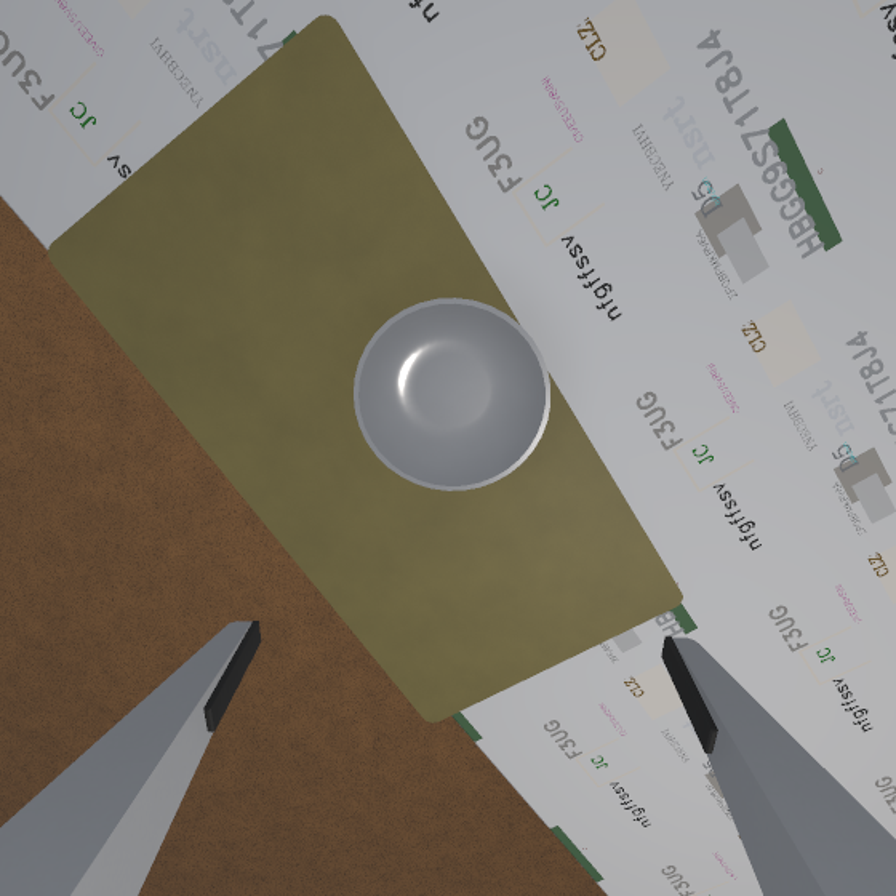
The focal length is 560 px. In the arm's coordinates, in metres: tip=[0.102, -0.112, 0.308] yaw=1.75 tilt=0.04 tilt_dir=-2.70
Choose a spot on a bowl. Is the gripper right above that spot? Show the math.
Bowl: pixel (452, 394)
Spot straight below the gripper: (470, 388)
Offset right in the picture ≈ -0.012 m
Offset up in the picture ≈ -0.004 m
Picture right, in the arm's axes = (cos(yaw), sin(yaw)) = (cos(1.75), sin(1.75)) = (-0.178, 0.984)
Picture up, in the arm's axes = (-sin(yaw), cos(yaw)) = (-0.984, -0.178)
Move = offset right × picture right + offset up × picture up = -0.012 × (-0.178, 0.984) + (-0.004) × (-0.984, -0.178) = (0.006, -0.011) m
Goal = tip + move = (0.102, -0.112) + (0.006, -0.011) = (0.108, -0.123) m
Distance to move = √(0.006² + (-0.011)²) = 0.013 m
Lined up (within 0.02 m)? 0.013 < 0.02, so yes
